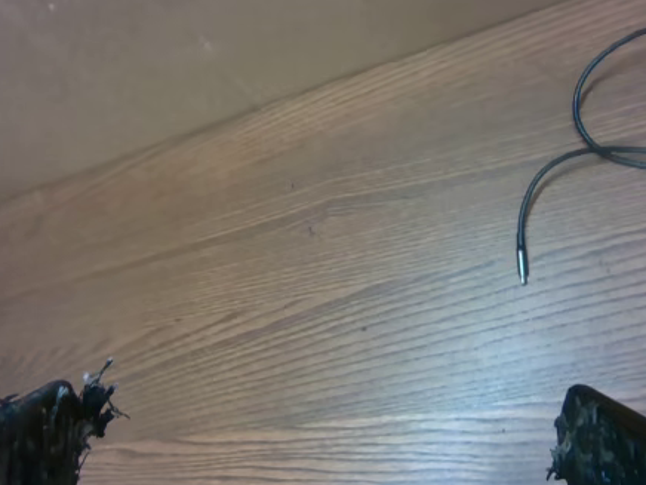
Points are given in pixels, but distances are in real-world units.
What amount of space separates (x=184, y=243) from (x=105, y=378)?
18.0cm

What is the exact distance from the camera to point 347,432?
435 mm

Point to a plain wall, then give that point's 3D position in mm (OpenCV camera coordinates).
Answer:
(80, 57), at (-260, -199, 512)

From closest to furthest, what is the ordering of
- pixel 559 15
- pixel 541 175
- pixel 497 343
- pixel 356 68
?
1. pixel 497 343
2. pixel 541 175
3. pixel 559 15
4. pixel 356 68

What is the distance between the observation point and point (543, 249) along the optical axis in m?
0.418

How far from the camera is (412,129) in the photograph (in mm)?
508

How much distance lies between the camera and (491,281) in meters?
0.426

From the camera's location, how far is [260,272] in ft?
1.727

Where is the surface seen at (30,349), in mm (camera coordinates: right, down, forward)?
(-381, 139, 629)

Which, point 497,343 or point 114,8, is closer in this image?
point 497,343

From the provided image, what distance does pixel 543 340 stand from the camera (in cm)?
39.5

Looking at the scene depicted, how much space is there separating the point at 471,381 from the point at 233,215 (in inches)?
12.53

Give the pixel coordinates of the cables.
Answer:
(599, 149)

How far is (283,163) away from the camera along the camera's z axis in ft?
1.844

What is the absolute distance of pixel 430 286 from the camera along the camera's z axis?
0.447 m

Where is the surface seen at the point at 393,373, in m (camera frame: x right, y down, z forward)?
(0.064, 0.117, 0.435)

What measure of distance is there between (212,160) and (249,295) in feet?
0.632

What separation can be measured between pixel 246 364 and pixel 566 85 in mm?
421

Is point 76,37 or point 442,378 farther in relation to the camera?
point 76,37
